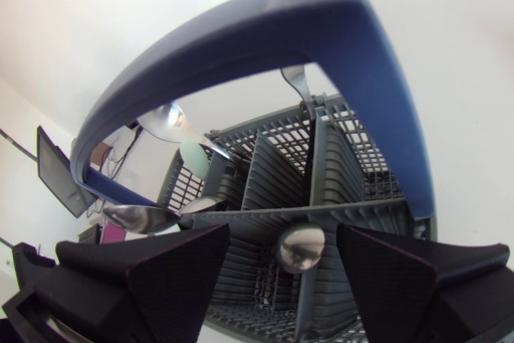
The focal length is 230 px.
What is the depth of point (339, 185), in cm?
14.9
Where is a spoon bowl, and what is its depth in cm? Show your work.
Location: (300, 247)
Endpoints: (277, 241), (322, 254)
Size in the image = √((322 - 277)² + (254 - 241)²) = 47 px
Real size ≈ 2.5 cm
Distance = focal length · real size / size in the image = 230 · 2.5 / 47 = 12.2 cm
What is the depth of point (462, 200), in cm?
16.3
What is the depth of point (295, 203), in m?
0.205
